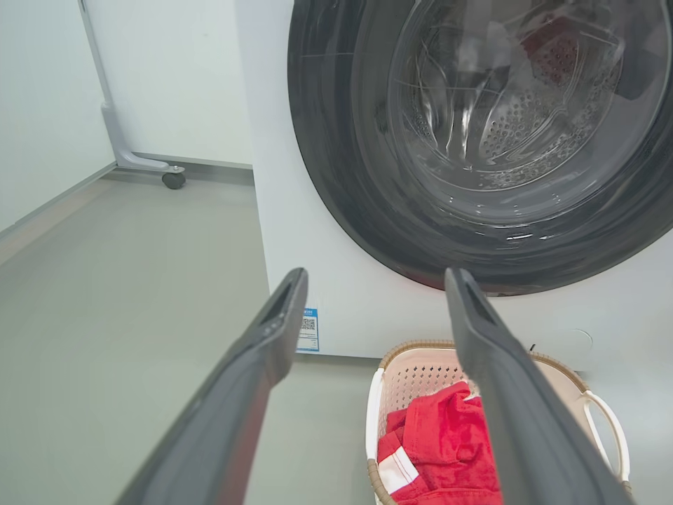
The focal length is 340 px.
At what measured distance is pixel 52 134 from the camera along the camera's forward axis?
964mm

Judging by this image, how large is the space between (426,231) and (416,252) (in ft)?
0.104

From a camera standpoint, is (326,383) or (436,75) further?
(326,383)

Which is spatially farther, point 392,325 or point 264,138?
point 392,325

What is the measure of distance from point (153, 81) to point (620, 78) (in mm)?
1196

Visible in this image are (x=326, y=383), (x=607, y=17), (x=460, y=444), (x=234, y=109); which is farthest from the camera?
(x=234, y=109)

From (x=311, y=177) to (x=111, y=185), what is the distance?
113.9cm

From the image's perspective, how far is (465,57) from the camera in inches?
14.49

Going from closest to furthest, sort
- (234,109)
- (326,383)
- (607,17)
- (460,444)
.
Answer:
(607,17), (460,444), (326,383), (234,109)

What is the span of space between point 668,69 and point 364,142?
33.1 cm

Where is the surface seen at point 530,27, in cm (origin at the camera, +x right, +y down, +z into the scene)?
(20.5, -24.0, 34.2)

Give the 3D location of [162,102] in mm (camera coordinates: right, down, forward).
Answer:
(-543, -472, 1138)

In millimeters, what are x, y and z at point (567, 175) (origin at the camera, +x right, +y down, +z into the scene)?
(303, -102, 417)

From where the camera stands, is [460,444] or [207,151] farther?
[207,151]

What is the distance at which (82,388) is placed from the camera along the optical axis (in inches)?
24.05

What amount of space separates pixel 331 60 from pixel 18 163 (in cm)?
92.4

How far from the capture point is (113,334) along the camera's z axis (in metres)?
0.711

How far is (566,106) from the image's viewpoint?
1.264ft

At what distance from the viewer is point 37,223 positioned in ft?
3.385

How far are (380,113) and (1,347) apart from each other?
0.812m

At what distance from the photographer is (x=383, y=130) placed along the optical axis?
0.390m

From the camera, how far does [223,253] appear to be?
947 mm

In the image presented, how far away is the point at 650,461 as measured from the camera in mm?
480
